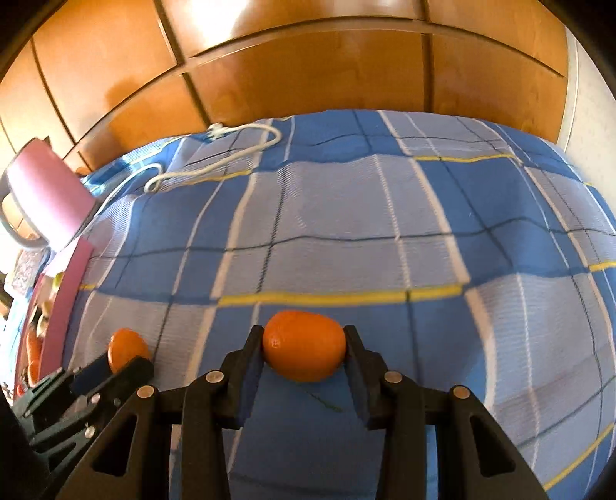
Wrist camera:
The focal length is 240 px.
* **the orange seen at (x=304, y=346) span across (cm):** 4
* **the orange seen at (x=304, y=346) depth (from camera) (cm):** 9
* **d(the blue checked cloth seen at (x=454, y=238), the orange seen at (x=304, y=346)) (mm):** 132
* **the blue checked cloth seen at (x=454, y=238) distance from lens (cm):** 14
